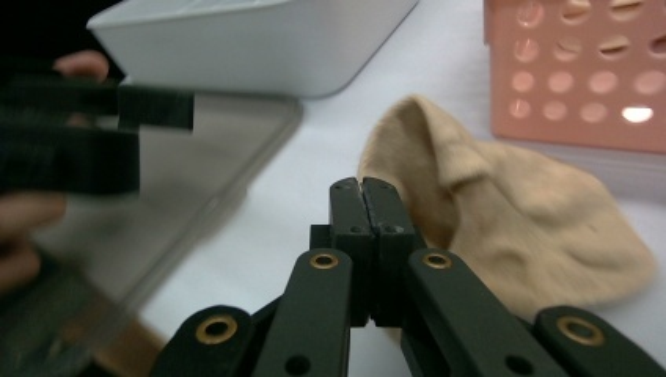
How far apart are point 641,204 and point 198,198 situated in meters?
0.23

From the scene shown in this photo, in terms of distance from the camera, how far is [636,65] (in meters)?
0.13

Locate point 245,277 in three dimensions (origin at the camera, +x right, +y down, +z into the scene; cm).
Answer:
(-4.3, 4.4, 17.0)

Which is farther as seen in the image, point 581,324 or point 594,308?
point 594,308

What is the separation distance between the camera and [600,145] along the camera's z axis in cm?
16.4

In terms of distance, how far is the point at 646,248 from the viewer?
11.3cm

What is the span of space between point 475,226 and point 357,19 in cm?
21.0

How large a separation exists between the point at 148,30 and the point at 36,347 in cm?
26.3

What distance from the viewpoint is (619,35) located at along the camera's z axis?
0.13 m

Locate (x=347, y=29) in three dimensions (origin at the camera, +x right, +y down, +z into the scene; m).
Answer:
(0.012, -0.119, 0.253)

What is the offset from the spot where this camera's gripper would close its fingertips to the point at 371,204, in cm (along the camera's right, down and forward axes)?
(0.2, -0.4, -2.3)

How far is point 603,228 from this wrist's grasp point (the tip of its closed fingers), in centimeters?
8.2

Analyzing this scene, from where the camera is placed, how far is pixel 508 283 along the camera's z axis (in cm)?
10.6

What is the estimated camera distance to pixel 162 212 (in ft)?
0.73

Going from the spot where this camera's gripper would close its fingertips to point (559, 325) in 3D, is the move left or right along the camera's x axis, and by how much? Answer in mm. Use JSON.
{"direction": "right", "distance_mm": 29}

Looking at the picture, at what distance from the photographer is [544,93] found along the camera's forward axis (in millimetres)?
158

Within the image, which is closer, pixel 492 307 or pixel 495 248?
pixel 492 307

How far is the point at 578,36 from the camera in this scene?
0.14 metres

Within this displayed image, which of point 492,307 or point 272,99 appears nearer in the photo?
point 492,307

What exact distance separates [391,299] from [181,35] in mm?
299

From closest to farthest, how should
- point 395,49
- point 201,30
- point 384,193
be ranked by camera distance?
point 384,193
point 201,30
point 395,49

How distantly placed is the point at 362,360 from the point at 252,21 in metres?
0.23

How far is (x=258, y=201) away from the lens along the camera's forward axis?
0.677 ft

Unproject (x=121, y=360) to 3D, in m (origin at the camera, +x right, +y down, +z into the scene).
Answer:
(-0.095, 0.077, 0.153)

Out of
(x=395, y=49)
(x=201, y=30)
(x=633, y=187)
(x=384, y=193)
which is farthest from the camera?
(x=395, y=49)

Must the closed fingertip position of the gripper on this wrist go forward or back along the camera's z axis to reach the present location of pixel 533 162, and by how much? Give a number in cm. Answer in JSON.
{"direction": "forward", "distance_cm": 2.5}

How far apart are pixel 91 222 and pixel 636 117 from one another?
0.32 metres
